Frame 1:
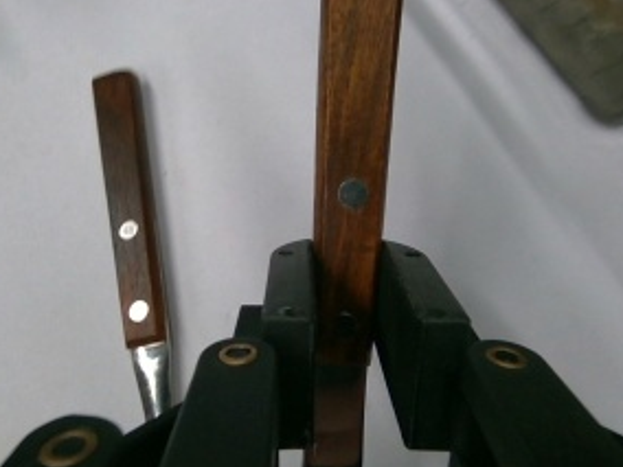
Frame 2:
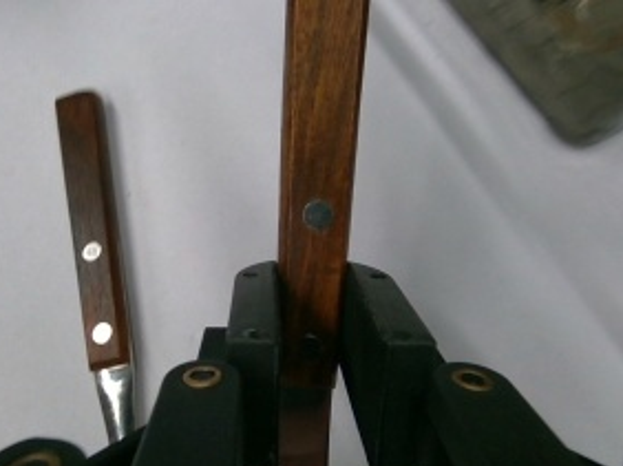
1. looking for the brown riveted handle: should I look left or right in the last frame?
Left.
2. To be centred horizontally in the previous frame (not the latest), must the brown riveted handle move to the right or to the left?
Right.
